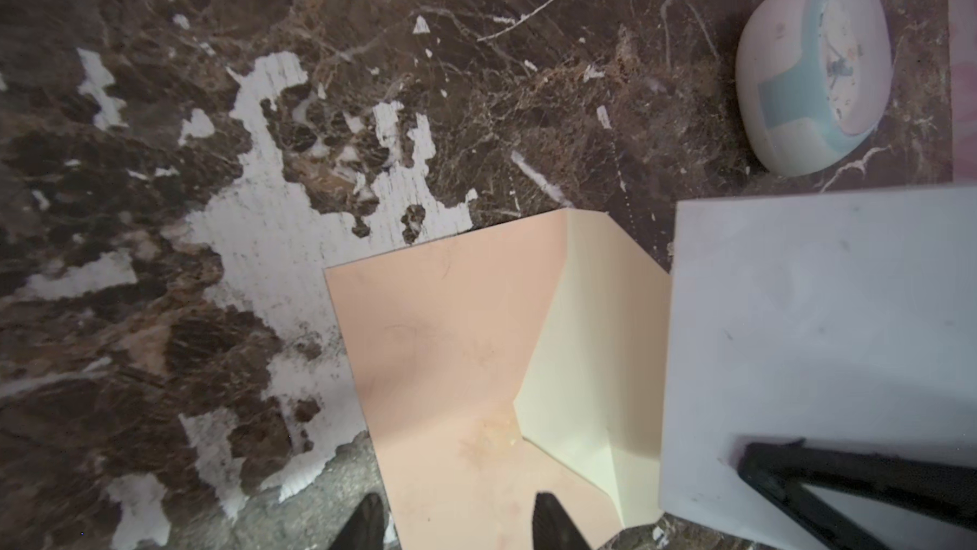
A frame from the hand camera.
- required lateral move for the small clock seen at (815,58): right
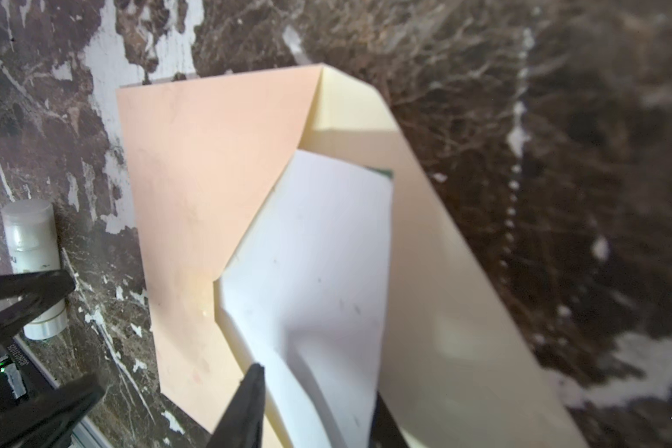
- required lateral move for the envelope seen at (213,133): left
